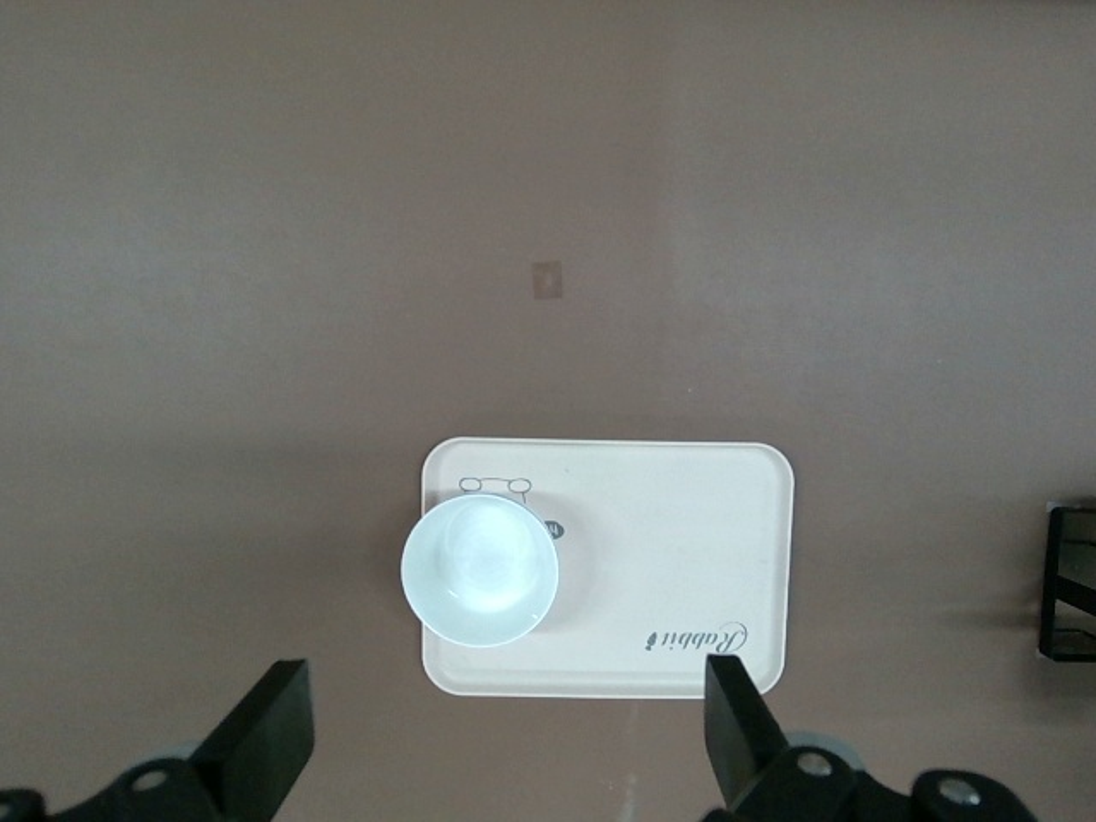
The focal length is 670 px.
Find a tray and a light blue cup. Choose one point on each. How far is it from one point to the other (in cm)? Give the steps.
Tray: at (672, 531), depth ~ 55.7 cm
Light blue cup: at (482, 565), depth ~ 54.3 cm
Gap across the image ~ 16.0 cm
Depth gap = 55.7 - 54.3 = 1.4 cm
Total distance = sqrt(gap across the image**2 + depth gap**2) = sqrt(16.0**2 + 1.4**2) = 16.1 cm
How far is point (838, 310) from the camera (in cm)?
54.3
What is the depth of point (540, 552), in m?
0.528
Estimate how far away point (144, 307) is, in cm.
54.2
